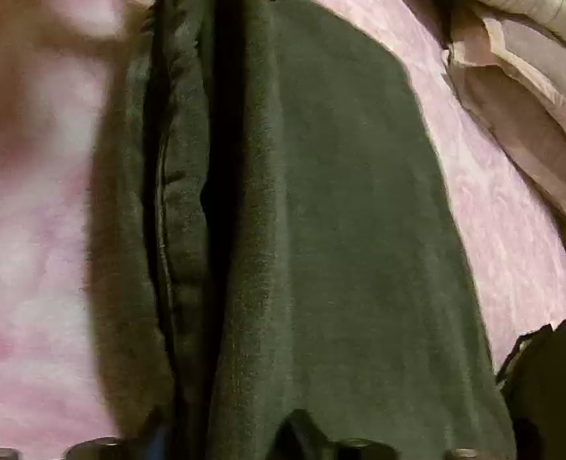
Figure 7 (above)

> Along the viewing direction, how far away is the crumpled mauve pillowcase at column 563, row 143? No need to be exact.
approximately 25 inches
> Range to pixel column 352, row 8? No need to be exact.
approximately 18 inches
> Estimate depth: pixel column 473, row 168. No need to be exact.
approximately 21 inches
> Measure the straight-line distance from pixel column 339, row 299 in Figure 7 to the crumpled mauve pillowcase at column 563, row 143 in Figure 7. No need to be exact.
approximately 24 inches
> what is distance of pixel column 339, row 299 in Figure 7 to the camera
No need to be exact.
approximately 8 inches
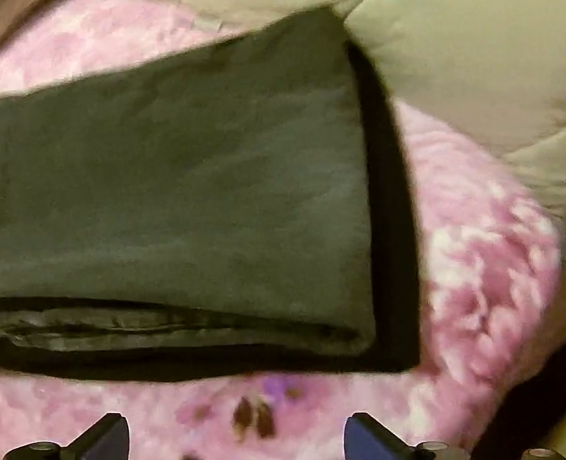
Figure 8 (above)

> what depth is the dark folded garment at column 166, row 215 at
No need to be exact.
approximately 12 inches
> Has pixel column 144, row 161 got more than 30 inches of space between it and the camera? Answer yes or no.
no
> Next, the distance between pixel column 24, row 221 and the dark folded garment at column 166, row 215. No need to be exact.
approximately 4 inches
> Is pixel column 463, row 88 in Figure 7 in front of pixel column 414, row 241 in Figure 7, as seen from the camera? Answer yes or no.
no
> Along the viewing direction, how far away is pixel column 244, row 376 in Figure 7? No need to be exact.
approximately 4 inches
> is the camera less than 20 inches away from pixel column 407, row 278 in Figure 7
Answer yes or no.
yes
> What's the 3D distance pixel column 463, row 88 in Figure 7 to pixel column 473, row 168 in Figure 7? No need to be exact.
approximately 5 inches
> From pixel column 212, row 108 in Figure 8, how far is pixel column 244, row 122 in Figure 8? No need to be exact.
approximately 1 inch
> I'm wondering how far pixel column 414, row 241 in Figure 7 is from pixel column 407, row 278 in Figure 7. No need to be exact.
approximately 1 inch
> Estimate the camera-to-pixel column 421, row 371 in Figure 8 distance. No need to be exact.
approximately 11 inches
